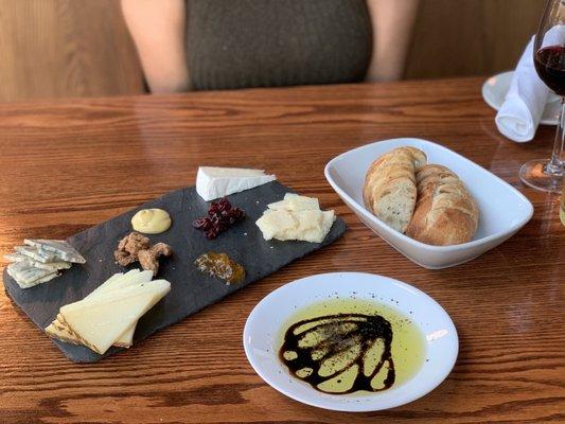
Question: Give the depth of the white round plate at pixel x=364, y=289 relative to the camera. (in cm)
Answer: 85.3 cm

Question: quick q: the aged cheese wedge at pixel x=111, y=313 under 43 cm from the cam? Answer yes or no.
Answer: No

Question: When you look at this picture and think about how far things are from the camera, which would you say is nearer, the white oval bowl at pixel x=477, y=182 or the balsamic vinegar swirl at pixel x=340, y=351?
Answer: The balsamic vinegar swirl

Question: Give me the depth of the folded cloth napkin at pixel x=523, y=101. (in cm)
Answer: 109.5 cm

Question: Compared with pixel x=6, y=298, is pixel x=62, y=181 farther from the camera? Answer yes or no.
Answer: Yes

